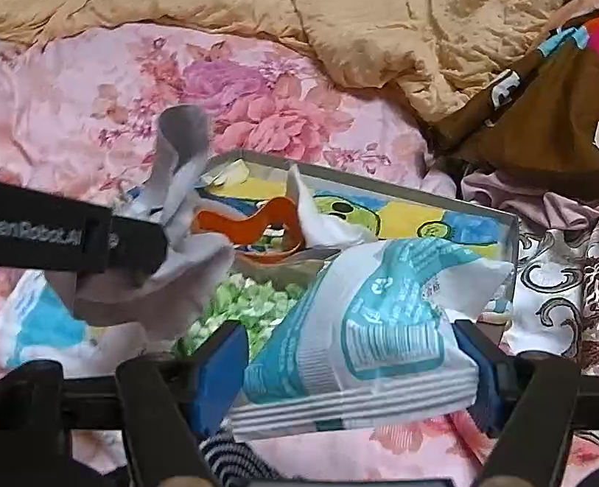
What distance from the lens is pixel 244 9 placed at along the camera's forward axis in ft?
2.648

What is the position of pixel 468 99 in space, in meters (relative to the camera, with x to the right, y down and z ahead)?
(0.244, -0.208, 0.750)

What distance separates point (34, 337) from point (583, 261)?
1.452 ft

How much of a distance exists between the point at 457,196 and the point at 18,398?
67.1 cm

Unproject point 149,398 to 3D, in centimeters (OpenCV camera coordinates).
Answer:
(-2.4, 2.5, 8.3)

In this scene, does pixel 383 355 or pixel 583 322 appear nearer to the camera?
pixel 383 355

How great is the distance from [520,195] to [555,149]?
0.071 m

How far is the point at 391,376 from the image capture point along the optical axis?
11.9 cm

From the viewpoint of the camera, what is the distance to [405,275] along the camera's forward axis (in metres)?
0.141

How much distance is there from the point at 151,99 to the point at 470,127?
43.4cm

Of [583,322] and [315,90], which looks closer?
[583,322]

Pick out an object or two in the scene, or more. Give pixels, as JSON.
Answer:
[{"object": "green bead bag", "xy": [252, 315]}]

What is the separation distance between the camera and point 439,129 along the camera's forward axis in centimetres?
68.5

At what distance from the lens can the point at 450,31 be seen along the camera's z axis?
33.02 inches

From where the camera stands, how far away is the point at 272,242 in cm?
44.1

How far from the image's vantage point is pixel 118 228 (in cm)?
17.1

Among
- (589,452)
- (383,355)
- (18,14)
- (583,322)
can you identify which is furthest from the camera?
(18,14)

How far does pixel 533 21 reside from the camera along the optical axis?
2.349 feet
